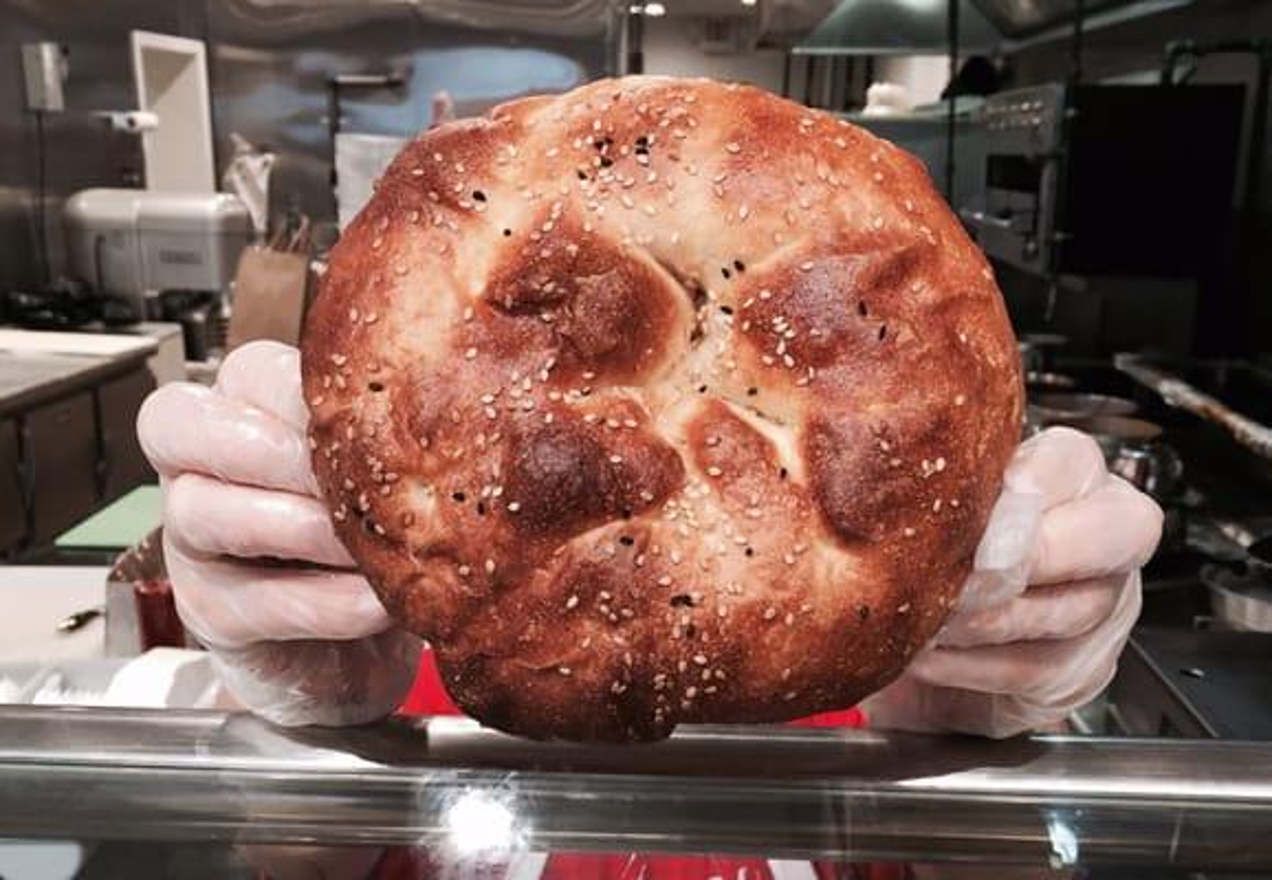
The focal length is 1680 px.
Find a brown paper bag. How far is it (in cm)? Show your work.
Location: (269, 293)
Endpoints: (232, 350), (302, 227)
Size in pixels = sqrt((302 - 232)^2 + (350 - 227)^2) = 142 px
True size: about 11.3 cm
Distance from the camera = focal length * true size / size in pixels = 1680 * 11.3 / 142 = 133.7 cm
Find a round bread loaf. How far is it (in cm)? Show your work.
Location: (661, 408)
Endpoints: (304, 361), (1011, 447)
Size in pixels = sqrt((1011 - 304)^2 + (447 - 361)^2) = 712 px
True size: about 22.1 cm
Distance from the camera = focal length * true size / size in pixels = 1680 * 22.1 / 712 = 52.1 cm
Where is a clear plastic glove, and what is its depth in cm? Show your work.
Location: (269, 551)
Endpoints: (199, 388), (340, 722)
Size in pixels = sqrt((340 - 199)^2 + (722 - 388)^2) = 363 px
True size: about 12.3 cm
Distance from the camera = focal length * true size / size in pixels = 1680 * 12.3 / 363 = 56.9 cm
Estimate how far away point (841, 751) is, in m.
0.543
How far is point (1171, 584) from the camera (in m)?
0.975
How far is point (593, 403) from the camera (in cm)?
52.2
